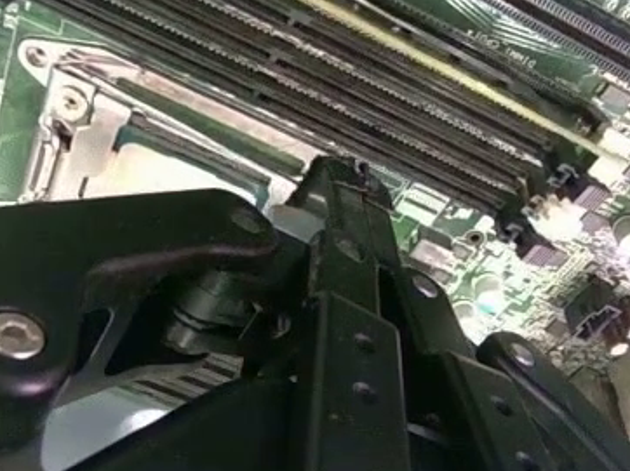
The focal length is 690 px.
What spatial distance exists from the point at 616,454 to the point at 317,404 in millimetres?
51

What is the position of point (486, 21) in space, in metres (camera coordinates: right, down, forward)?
(0.039, -0.049, 0.158)

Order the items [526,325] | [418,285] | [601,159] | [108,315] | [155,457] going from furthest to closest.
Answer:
[526,325]
[601,159]
[418,285]
[108,315]
[155,457]

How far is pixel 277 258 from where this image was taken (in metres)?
0.12

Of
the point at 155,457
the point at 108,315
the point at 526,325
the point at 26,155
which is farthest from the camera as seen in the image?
the point at 526,325

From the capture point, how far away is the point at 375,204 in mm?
148

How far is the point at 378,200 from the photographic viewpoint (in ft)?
0.49

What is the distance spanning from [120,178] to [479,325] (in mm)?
115

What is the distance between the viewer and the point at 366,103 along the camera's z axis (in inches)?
6.70

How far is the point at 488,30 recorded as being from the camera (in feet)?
0.52

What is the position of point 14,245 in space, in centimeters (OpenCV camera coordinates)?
(-3.5, 0.1, 7.9)

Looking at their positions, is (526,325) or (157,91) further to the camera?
(526,325)

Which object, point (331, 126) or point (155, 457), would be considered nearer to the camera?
point (155, 457)

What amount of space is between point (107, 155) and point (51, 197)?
0.98 inches

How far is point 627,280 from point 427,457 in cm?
13.6

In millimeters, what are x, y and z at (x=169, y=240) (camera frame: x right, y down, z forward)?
(-20, 1, 95)

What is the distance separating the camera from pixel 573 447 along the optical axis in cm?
10.2

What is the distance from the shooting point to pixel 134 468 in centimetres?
6.6

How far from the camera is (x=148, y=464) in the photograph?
0.220 feet

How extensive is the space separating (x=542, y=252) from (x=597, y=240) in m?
0.03

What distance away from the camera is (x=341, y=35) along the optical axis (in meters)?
0.16

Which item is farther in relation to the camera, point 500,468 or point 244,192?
point 244,192

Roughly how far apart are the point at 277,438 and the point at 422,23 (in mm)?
112
